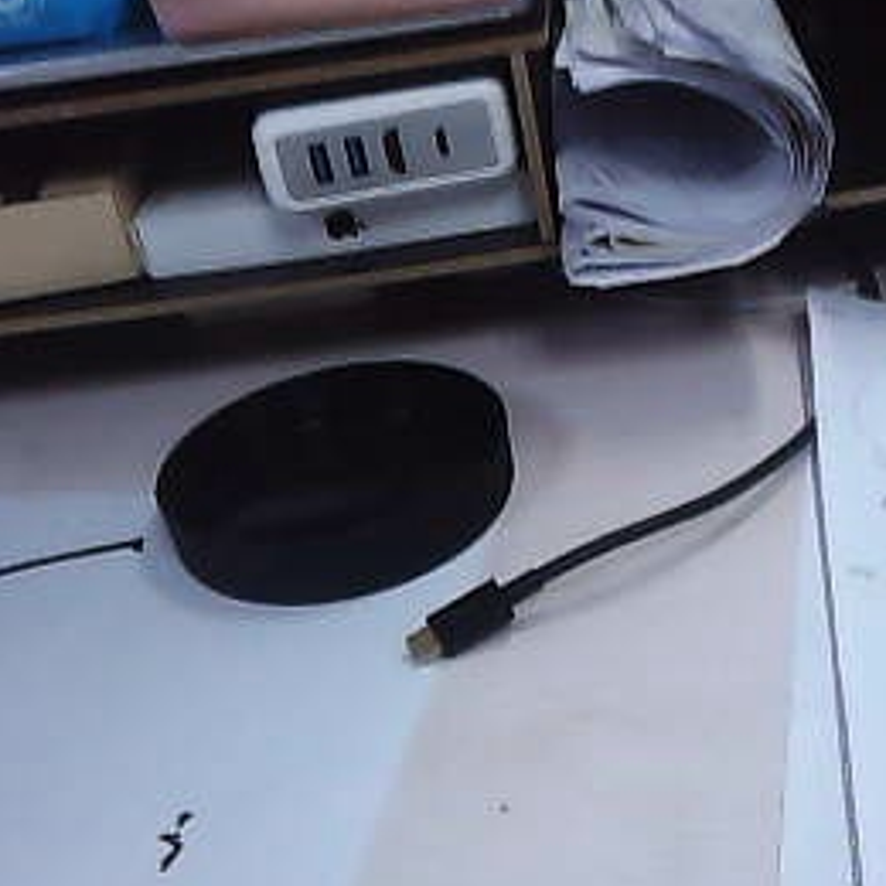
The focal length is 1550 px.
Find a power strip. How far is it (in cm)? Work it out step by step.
Location: (345, 151)
Opposite edges: (260, 166), (509, 124)
Span in the image = sqrt((509 - 260)**2 + (166 - 124)**2) = 253 px
Actual span ~ 7.5 cm
Depth = focal length * actual span / span in the image = 1550 * 7.5 / 253 = 45.9 cm
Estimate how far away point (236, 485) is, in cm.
44.3
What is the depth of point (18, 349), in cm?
56.7
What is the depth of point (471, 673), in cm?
36.5
